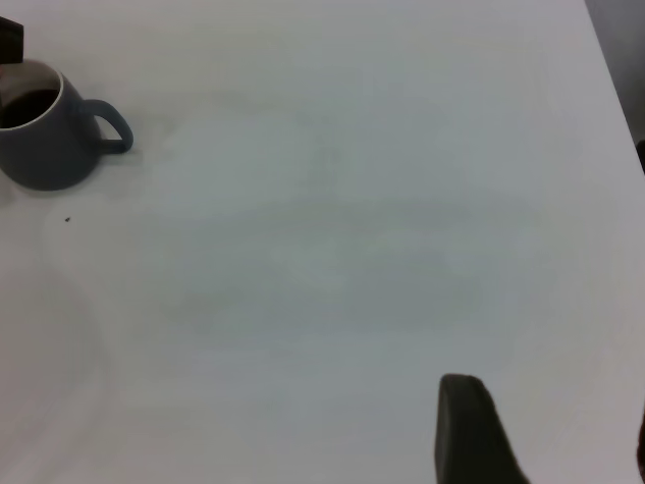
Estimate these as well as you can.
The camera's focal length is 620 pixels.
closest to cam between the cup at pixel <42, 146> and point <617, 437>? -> Pretty sure it's point <617, 437>.
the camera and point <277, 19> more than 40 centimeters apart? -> Yes
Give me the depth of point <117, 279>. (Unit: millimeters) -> It's about 527 millimeters away.
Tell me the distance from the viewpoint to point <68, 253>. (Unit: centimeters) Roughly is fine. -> Roughly 54 centimeters.
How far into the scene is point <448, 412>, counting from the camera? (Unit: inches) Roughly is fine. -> 4 inches, roughly.
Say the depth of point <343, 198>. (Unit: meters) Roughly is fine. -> Around 0.56 meters.
